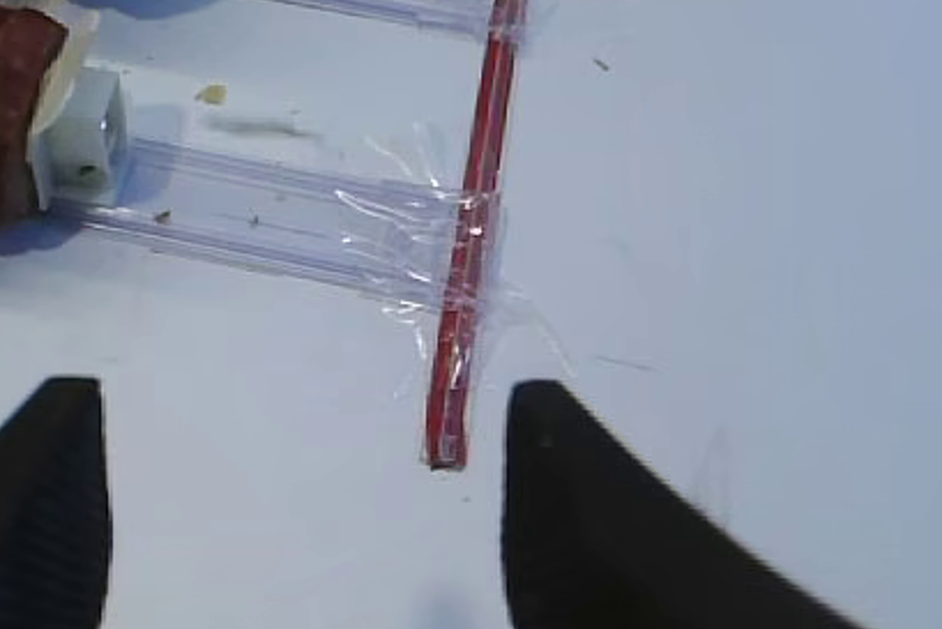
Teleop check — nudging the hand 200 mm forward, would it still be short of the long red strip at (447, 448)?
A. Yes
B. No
B
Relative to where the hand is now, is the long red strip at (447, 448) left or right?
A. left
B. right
B
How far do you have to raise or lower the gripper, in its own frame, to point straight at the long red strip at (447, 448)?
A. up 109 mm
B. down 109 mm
B
